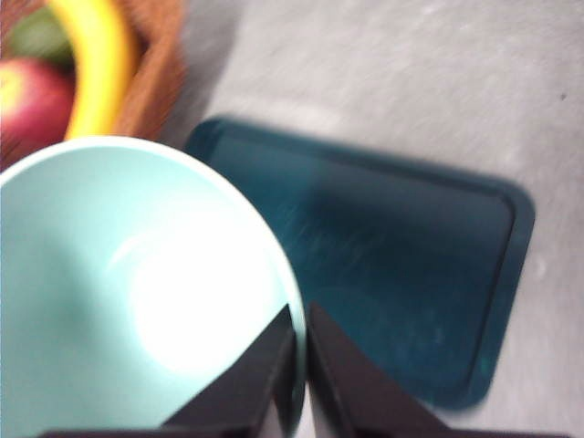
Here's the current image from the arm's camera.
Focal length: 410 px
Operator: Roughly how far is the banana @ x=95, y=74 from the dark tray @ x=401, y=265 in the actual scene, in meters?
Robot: 0.274
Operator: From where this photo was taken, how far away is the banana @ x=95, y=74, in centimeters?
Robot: 32.2
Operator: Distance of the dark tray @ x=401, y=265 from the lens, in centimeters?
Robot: 28.4
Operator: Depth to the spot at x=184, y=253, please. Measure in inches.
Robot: 6.3
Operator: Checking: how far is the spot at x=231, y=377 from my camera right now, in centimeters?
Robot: 8.1
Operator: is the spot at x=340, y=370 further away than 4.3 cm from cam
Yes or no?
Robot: Yes
